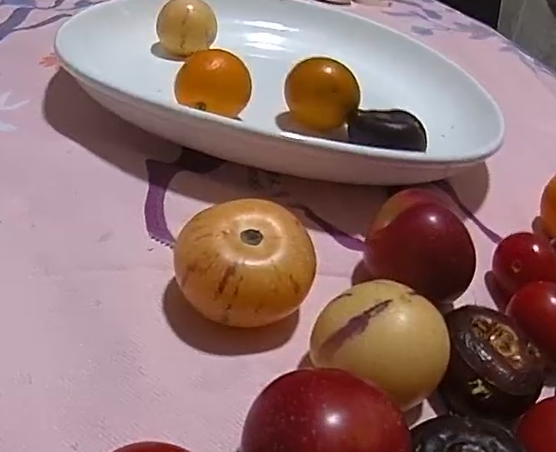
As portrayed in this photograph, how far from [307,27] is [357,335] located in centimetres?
31.9

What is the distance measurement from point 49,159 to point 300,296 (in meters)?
0.133

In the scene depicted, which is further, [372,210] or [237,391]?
[372,210]

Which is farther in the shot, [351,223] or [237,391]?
[351,223]

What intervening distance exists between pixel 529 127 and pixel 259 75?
0.221m

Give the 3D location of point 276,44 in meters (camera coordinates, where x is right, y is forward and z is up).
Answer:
(0.005, 0.381, 0.136)

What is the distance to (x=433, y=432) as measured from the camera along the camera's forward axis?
12.5 centimetres

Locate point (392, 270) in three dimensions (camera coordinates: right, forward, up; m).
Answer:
(0.038, 0.173, -0.013)

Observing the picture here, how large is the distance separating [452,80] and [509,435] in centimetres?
27.1

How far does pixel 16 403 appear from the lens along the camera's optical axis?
0.119 meters

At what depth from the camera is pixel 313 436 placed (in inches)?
3.92

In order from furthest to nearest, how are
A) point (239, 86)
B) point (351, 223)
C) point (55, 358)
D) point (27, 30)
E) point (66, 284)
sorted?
point (27, 30) > point (239, 86) > point (351, 223) > point (66, 284) > point (55, 358)

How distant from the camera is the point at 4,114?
0.826 ft

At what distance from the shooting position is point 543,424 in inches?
5.06

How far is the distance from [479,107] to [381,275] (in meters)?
0.185

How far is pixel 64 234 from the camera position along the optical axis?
0.595ft

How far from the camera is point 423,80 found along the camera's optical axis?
357mm

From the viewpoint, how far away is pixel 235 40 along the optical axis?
1.224 feet

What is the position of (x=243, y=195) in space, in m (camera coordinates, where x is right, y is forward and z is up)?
(-0.014, 0.221, 0.013)

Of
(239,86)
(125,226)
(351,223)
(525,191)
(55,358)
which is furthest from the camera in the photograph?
(525,191)

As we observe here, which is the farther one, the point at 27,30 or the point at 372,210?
the point at 27,30

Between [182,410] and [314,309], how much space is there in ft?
0.201

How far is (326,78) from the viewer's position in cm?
25.3
